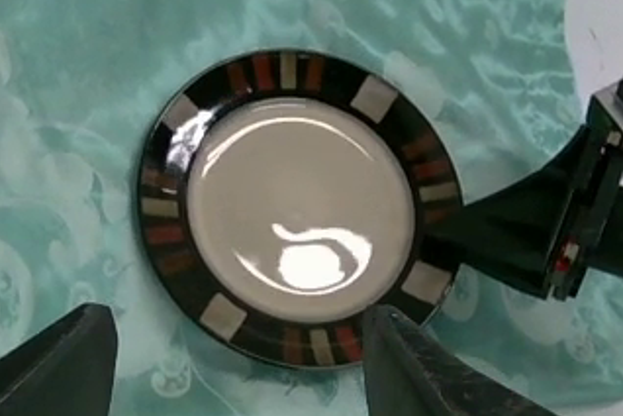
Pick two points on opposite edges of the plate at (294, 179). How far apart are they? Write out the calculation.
Physical size ≈ 22.5 cm
Edge pixels: (284, 364), (310, 51)
Apparent size = √((310 − 284)² + (364 − 51)²) = 314 px
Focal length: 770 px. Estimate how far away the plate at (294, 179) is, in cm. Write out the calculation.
Distance from the camera = focal length × physical size ÷ apparent size = 770 × 22.5 ÷ 314 = 55.2 cm
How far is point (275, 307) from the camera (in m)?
0.50
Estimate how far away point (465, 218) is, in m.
0.50
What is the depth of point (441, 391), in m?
0.10
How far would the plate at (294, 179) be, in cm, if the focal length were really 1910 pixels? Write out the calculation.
Distance from the camera = focal length × physical size ÷ apparent size = 1910 × 22.5 ÷ 314 = 136.9 cm
